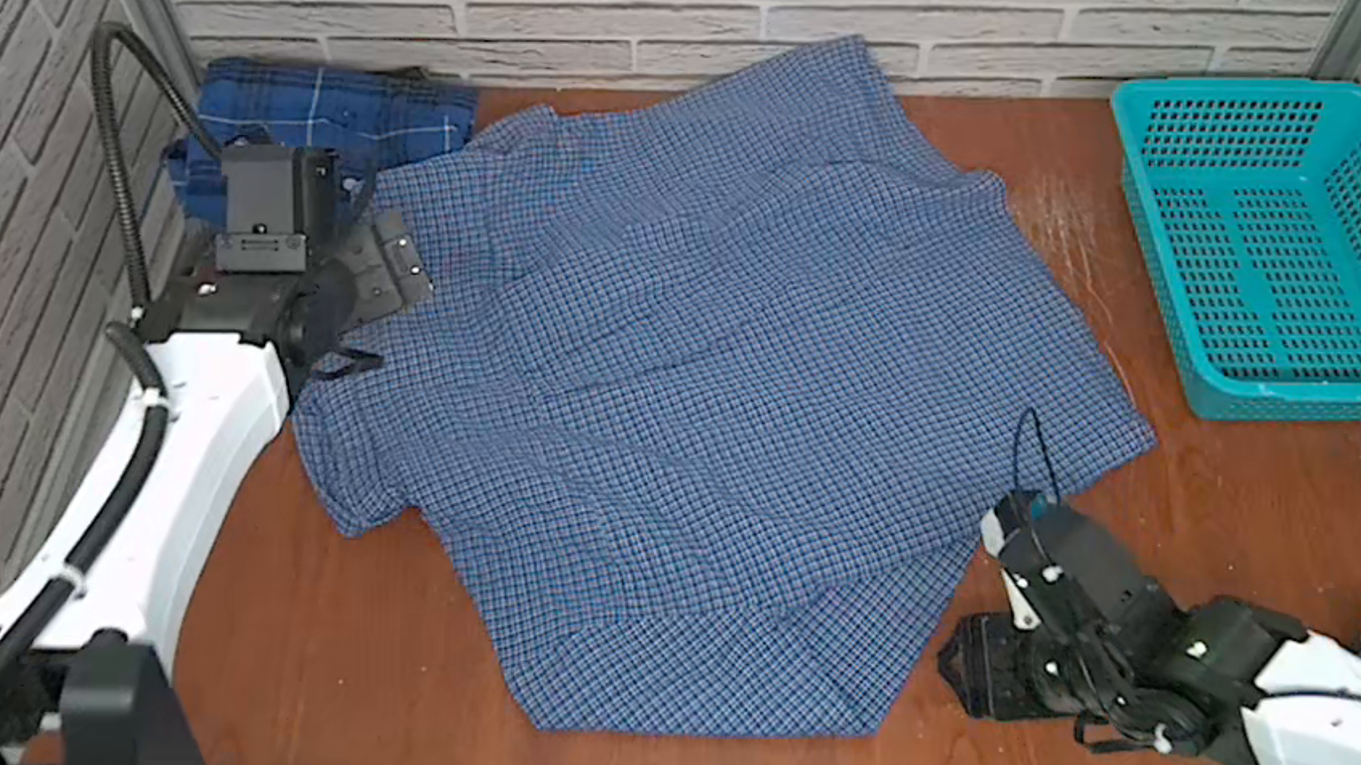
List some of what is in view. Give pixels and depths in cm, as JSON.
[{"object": "teal plastic basket", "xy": [1300, 262], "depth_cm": 112.7}]
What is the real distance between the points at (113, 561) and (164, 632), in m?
0.04
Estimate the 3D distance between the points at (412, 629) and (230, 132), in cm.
47.2
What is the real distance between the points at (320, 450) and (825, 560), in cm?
42.5
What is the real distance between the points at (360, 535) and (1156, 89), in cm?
84.1
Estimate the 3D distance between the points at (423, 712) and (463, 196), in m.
0.43
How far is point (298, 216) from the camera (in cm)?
66.3
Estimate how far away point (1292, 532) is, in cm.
95.3
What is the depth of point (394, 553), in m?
0.92
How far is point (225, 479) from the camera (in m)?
0.54
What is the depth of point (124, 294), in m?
1.13
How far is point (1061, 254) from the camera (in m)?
1.13
